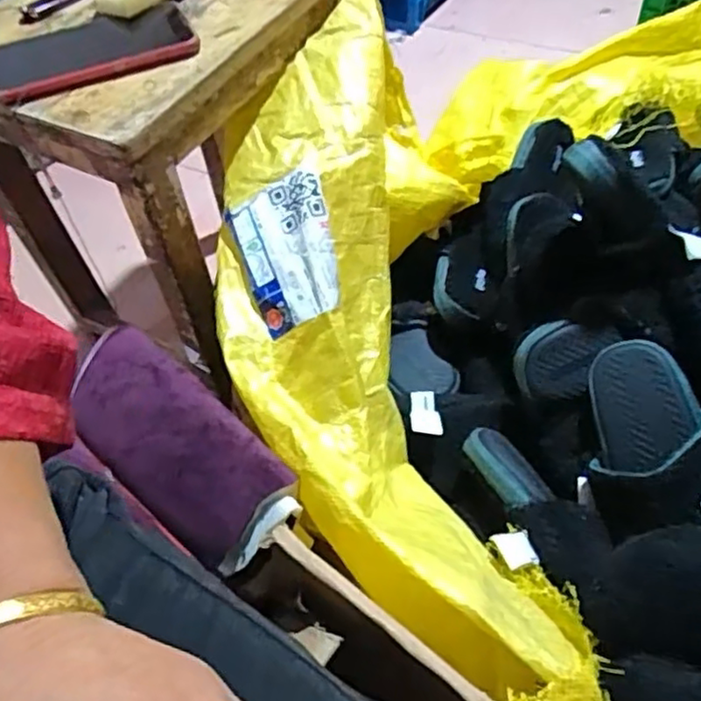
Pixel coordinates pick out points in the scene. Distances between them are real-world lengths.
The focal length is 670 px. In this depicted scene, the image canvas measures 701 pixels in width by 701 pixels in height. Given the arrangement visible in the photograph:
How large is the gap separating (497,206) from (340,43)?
0.760 feet

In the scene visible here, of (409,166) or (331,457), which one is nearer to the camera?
(331,457)

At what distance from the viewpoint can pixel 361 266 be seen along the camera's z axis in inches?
24.18

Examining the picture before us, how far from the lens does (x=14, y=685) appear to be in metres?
0.200

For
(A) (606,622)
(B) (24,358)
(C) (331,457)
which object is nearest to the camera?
(B) (24,358)

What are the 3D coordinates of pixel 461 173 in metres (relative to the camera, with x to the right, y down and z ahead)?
(0.119, -0.189, 0.720)

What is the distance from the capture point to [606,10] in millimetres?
1413

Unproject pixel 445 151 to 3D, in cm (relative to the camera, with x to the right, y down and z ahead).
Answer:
(9.9, -20.8, 70.6)

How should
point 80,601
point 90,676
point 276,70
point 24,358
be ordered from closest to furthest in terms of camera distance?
point 90,676, point 80,601, point 24,358, point 276,70

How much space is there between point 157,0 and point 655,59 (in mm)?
635

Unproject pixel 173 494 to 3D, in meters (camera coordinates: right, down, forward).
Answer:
(-0.134, 0.110, 0.508)

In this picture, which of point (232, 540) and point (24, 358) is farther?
point (232, 540)

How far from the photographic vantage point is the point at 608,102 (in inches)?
32.00

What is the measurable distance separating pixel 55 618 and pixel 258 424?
302 millimetres

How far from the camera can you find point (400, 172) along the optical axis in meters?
0.710

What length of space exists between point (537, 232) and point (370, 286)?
0.560 feet

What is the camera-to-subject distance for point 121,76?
0.562m

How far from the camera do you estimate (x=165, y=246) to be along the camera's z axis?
59.8 cm

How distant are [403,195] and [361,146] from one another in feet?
0.273

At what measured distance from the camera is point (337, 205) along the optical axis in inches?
23.52

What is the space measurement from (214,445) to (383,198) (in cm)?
28.3

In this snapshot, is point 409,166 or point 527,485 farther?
point 409,166

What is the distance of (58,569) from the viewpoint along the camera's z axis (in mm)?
238
